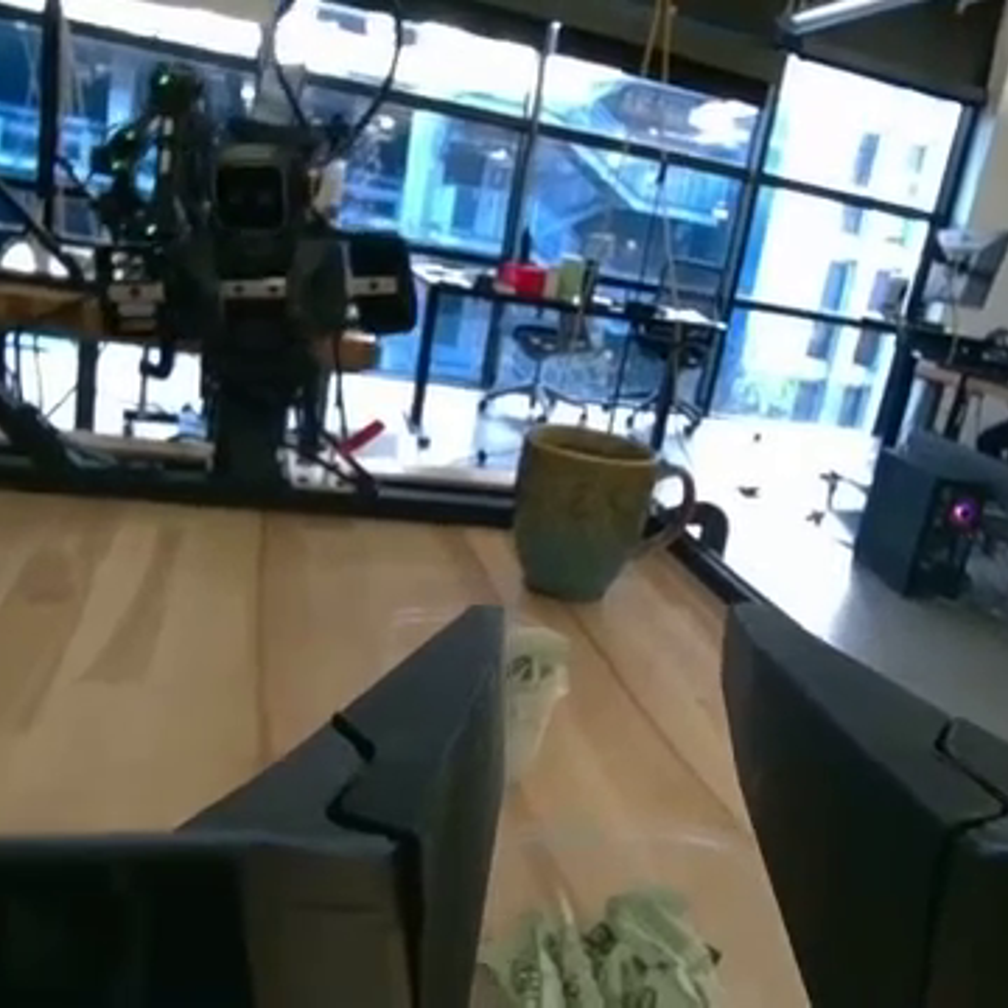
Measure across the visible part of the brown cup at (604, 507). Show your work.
Actual span: about 12.4 cm
Opposite edges: (596, 600), (611, 436)
Apparent span = sqrt((611 - 596)^2 + (600 - 436)^2) = 165 px
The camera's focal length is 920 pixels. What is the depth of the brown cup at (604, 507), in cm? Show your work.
Distance = focal length * actual span / apparent span = 920 * 12.4 / 165 = 69.1 cm
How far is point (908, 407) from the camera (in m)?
4.862
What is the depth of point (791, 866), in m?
0.091
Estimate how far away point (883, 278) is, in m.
5.033
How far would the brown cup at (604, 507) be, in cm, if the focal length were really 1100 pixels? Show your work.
Distance = focal length * actual span / apparent span = 1100 * 12.4 / 165 = 82.7 cm
